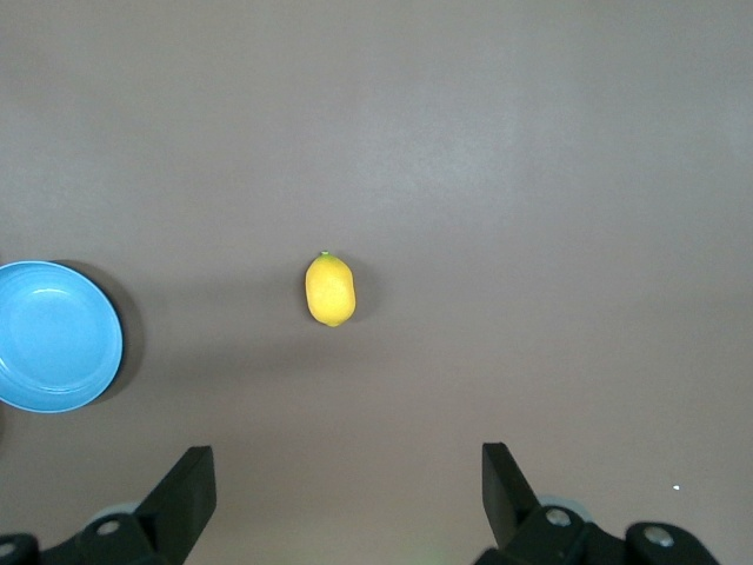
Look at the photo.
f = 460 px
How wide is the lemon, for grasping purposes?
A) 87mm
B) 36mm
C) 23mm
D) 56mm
D) 56mm
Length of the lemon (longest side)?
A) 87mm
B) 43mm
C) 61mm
A) 87mm
